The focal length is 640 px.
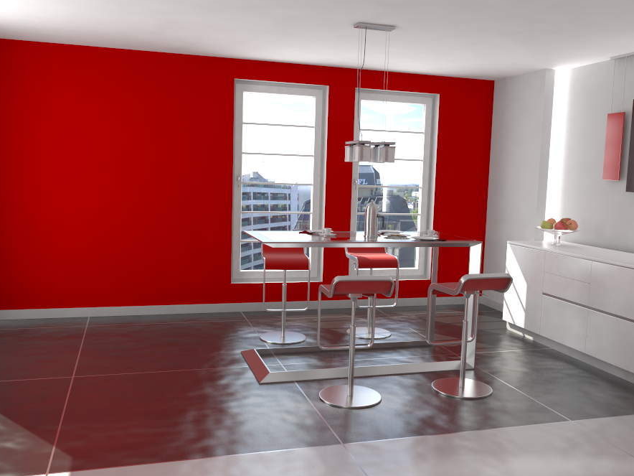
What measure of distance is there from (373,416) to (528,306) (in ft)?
8.44

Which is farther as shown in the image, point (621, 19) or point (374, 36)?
point (374, 36)

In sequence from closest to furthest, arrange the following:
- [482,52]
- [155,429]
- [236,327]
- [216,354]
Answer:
[155,429], [216,354], [482,52], [236,327]

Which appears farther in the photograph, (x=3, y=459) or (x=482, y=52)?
(x=482, y=52)

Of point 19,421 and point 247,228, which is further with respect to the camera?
point 247,228

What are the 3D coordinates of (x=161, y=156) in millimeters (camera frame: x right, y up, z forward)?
(-1547, 811, 6342)

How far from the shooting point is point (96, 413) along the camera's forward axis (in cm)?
385

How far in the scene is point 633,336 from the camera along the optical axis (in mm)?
4626

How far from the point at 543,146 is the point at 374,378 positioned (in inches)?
129

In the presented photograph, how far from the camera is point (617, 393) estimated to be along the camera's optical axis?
14.6 ft

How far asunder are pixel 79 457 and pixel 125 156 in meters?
3.61

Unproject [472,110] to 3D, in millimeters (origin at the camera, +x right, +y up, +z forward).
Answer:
(1774, 1450, 7244)

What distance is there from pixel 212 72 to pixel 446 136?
268cm

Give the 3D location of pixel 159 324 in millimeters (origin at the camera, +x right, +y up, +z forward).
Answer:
(-1500, -820, 6084)

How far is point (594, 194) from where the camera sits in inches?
236

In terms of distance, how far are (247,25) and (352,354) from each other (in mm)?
2654

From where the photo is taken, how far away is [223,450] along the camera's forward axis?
3.38 m

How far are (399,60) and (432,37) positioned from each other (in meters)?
1.09

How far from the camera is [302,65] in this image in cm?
664

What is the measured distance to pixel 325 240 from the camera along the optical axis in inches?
179

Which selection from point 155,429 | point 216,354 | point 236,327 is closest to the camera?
point 155,429

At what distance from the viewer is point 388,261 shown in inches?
226

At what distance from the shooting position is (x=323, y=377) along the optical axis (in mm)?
4590
